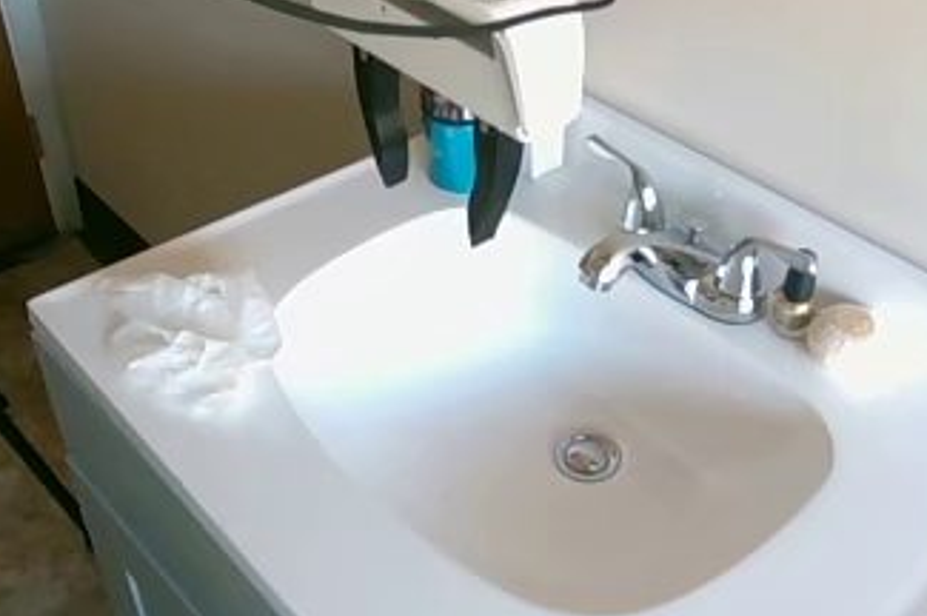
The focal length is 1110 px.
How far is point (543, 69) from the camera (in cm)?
54.5
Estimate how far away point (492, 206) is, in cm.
63.5
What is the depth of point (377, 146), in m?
0.691
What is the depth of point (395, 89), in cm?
67.1
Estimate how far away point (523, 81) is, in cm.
54.3
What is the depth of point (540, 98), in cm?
55.1
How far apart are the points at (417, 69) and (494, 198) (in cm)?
8.4
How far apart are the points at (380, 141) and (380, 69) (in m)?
0.051
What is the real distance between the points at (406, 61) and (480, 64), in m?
0.067
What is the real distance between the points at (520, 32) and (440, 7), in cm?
7.0
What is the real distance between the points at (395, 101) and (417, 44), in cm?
7.7
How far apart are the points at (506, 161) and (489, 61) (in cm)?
7.3
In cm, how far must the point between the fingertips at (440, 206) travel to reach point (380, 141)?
5.5
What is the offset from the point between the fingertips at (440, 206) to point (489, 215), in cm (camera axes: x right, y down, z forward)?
3.2, 0.5, -4.6
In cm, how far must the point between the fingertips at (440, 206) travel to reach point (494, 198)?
6.4
